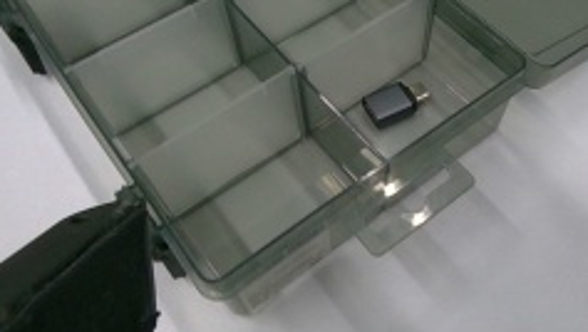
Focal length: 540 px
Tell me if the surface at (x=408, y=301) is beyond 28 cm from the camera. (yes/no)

no

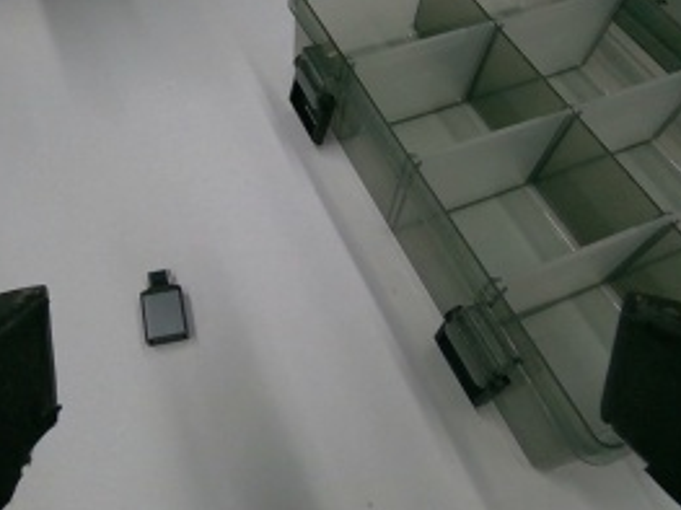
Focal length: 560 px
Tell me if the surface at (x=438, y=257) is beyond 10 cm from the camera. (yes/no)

yes

